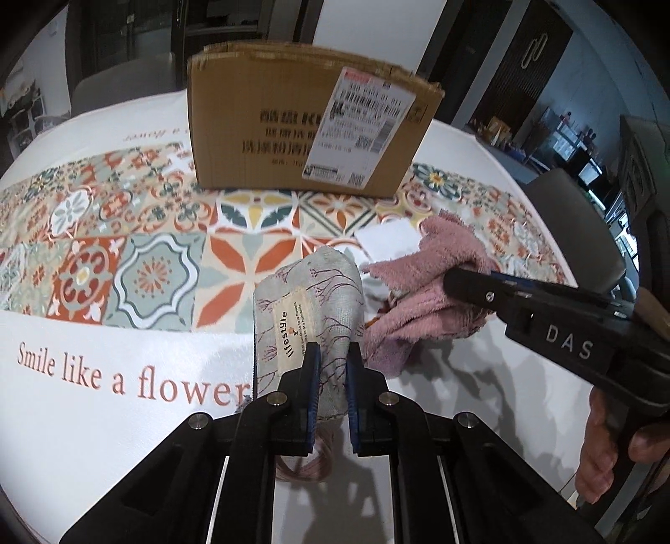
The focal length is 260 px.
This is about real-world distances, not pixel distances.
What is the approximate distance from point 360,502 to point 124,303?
0.246 meters

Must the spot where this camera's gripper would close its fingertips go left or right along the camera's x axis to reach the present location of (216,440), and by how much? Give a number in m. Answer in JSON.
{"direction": "left", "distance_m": 0.035}

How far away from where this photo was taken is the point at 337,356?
12.0 centimetres

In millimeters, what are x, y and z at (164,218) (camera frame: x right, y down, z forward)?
(-174, -69, 220)

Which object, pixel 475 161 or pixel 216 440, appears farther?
pixel 475 161

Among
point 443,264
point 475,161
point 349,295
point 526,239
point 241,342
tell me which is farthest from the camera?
point 475,161

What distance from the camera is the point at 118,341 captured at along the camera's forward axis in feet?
0.496

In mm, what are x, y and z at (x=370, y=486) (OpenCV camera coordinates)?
(28, 147, 144)

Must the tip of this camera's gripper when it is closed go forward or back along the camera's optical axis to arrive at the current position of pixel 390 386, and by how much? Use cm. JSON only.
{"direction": "forward", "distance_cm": 5.8}

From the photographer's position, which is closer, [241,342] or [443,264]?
[443,264]

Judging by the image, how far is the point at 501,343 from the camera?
0.776 feet

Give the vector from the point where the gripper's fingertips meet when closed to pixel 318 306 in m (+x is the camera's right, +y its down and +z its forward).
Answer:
(-0.007, -0.023, 0.005)

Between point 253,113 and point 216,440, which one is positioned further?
point 253,113

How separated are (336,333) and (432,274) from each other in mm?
79

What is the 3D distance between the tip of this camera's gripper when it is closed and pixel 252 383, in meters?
0.076

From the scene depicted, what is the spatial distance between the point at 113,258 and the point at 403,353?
0.917ft

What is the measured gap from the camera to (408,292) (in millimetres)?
168

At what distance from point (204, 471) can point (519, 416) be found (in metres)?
0.290

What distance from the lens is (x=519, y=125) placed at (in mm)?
1845

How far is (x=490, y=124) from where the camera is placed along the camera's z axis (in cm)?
179.2

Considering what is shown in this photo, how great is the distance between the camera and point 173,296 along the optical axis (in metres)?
0.184

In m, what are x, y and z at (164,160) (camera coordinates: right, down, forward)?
(-0.228, -0.170, 0.266)

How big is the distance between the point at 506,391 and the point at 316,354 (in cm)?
22.8

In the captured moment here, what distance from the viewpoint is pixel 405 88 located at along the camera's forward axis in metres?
0.174

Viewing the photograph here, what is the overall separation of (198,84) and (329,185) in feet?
0.581

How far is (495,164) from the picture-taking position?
0.530 metres

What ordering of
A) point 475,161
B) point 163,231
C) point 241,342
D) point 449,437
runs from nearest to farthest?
point 449,437, point 241,342, point 163,231, point 475,161
